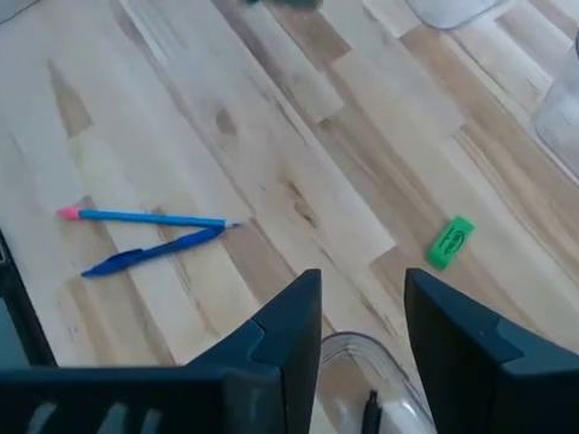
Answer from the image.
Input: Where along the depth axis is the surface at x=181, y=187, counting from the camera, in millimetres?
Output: 402
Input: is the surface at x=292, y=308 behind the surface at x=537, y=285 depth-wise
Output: No
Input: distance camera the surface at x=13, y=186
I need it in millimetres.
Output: 439
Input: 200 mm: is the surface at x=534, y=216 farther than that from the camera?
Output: Yes
